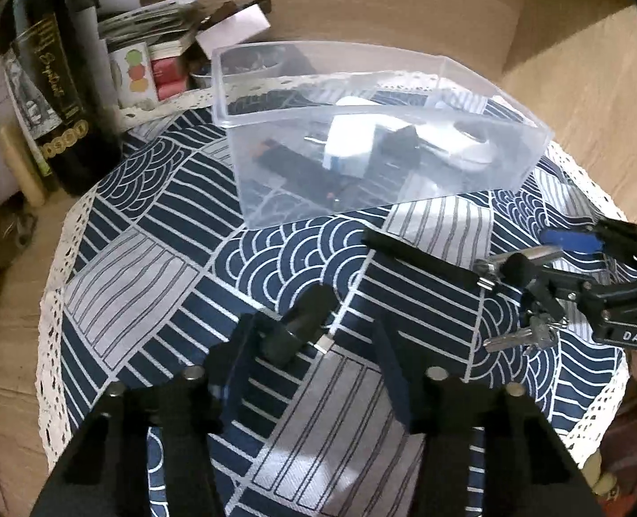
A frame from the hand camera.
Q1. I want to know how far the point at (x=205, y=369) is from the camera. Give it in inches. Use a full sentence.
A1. Relative to the camera, the point at (x=205, y=369) sits at a depth of 3.1in.

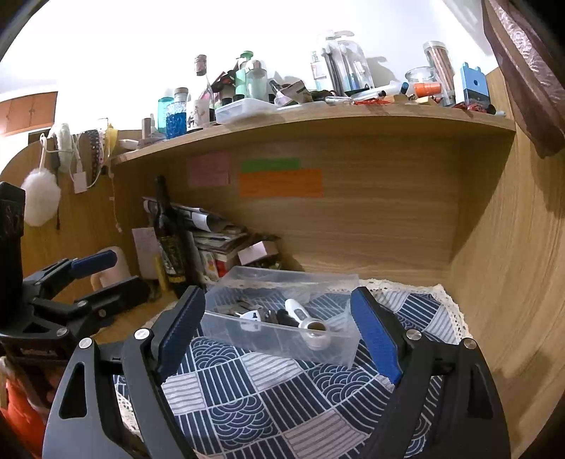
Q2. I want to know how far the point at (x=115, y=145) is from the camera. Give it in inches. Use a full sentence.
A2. Relative to the camera, the point at (x=115, y=145) sits at a depth of 14.9in.

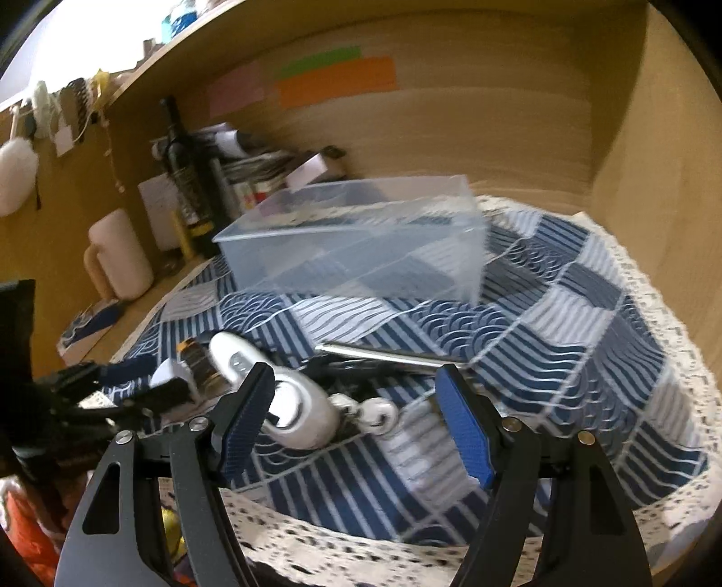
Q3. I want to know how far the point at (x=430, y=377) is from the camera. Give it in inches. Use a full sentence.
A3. Relative to the camera, the point at (x=430, y=377) sits at a depth of 7.1in.

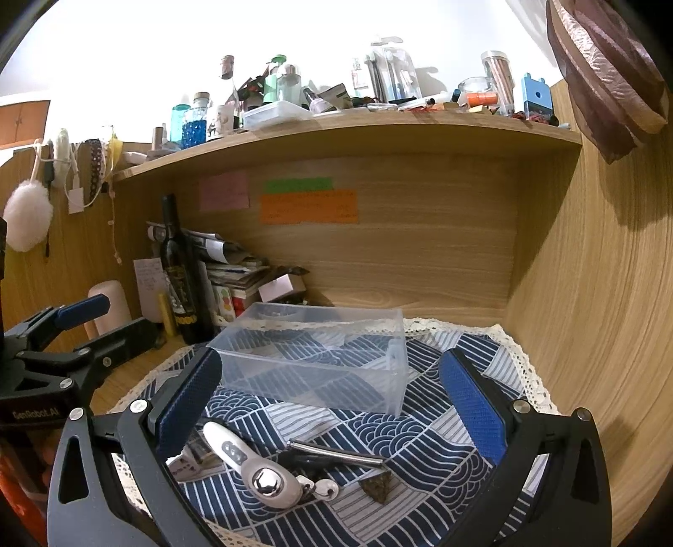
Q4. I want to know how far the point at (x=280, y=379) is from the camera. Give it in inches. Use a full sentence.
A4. Relative to the camera, the point at (x=280, y=379) sits at a depth of 11.7in.

